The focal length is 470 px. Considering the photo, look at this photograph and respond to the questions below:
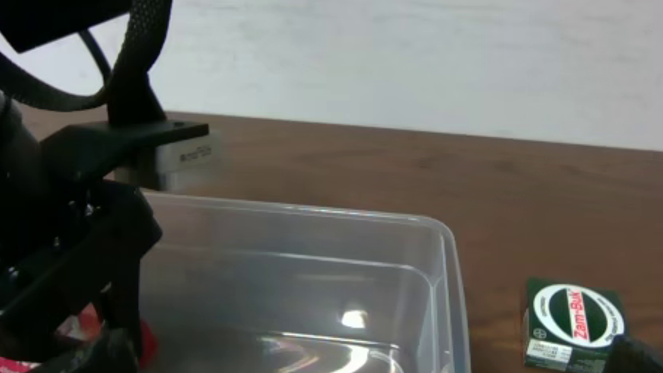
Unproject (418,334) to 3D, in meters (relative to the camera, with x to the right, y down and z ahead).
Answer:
(0.056, 0.093, 0.293)

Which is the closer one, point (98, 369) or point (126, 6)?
point (98, 369)

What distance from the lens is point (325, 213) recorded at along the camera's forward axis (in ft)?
0.896

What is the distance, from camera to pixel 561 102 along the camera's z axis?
21.06 inches

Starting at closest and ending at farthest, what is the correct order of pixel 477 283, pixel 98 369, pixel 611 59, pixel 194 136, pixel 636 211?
pixel 98 369, pixel 194 136, pixel 477 283, pixel 636 211, pixel 611 59

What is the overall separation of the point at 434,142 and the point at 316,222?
0.328 meters

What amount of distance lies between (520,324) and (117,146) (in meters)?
0.273

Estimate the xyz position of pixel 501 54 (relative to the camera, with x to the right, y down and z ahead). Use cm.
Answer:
(19.4, -15.0, 52.4)

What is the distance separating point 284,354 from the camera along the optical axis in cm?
29.8

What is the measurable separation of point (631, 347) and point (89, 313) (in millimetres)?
246

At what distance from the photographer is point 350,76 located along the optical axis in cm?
57.8

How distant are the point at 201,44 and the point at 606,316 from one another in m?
0.528

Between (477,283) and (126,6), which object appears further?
(477,283)

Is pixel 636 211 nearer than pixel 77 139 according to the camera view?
No

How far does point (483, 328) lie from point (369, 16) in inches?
14.57

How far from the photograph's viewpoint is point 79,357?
8.1 cm

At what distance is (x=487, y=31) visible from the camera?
0.516 meters

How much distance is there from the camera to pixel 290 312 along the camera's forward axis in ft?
1.035

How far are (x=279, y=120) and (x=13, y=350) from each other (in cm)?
48.6

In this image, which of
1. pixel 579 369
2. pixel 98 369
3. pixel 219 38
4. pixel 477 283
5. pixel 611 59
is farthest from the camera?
pixel 219 38

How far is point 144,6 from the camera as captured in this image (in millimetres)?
169

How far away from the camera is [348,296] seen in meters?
0.300

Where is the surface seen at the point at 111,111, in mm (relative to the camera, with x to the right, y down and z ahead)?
(-96, -33, 216)
